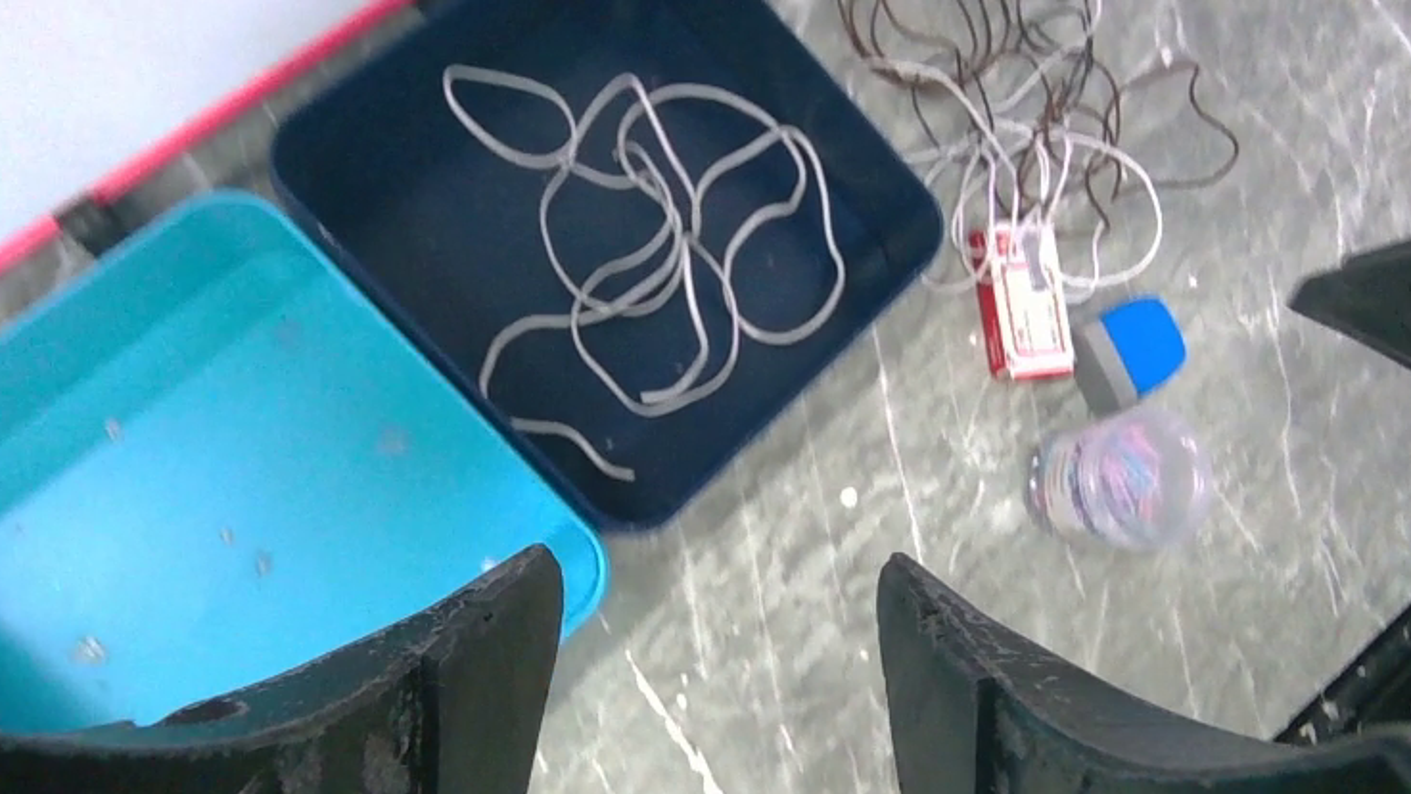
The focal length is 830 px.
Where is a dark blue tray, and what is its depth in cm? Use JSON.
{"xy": [411, 202], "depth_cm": 32.7}
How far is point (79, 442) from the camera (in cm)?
29.0
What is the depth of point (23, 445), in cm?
28.6
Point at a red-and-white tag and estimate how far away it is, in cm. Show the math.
Location: (1020, 288)
Edge pixels: (1009, 225), (1034, 377)
Apparent span = sqrt((1034 - 1009)**2 + (377 - 225)**2) = 154 px
Physical span ~ 7.1 cm
Depth = focal length * physical span / apparent span = 830 * 7.1 / 154 = 38.3 cm
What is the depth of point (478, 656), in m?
0.102
